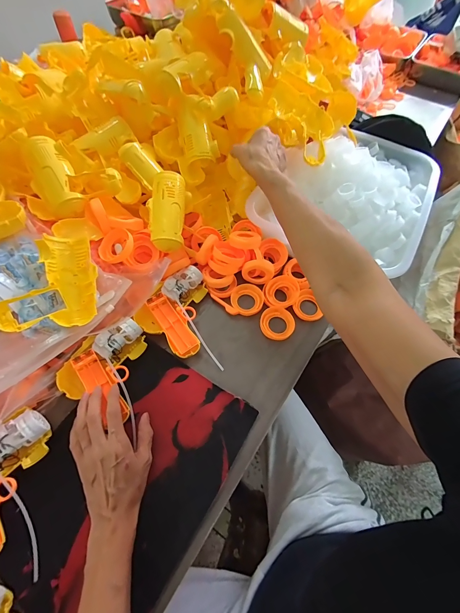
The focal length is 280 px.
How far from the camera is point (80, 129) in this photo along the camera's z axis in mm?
562

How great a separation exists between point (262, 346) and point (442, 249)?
39.8 centimetres

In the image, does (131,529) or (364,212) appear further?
(364,212)

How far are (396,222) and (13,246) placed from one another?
63.0 cm

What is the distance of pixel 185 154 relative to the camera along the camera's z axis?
0.534m

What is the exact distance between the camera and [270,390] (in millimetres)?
439

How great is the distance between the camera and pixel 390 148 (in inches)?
24.62

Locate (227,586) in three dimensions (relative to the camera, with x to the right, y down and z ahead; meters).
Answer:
(-0.004, 0.438, 0.442)

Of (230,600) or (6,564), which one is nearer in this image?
(6,564)

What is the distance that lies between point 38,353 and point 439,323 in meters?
0.625

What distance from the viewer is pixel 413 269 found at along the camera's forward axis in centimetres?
62.9

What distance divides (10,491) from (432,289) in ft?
2.320

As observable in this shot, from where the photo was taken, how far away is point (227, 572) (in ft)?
1.541

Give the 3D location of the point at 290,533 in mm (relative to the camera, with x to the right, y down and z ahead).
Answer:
(93, 347, 432)

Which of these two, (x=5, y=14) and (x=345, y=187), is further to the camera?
(x=5, y=14)

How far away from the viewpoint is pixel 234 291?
0.515 m

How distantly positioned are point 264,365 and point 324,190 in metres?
0.343

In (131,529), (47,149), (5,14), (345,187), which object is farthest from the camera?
(5,14)

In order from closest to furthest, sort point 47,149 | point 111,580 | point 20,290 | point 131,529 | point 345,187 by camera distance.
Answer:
1. point 111,580
2. point 131,529
3. point 20,290
4. point 47,149
5. point 345,187

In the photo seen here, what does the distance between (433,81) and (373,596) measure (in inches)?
52.96

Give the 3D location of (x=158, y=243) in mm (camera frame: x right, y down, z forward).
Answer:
(-116, -102, 457)

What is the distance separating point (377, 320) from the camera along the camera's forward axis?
0.852 ft

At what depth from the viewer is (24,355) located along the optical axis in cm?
36.6
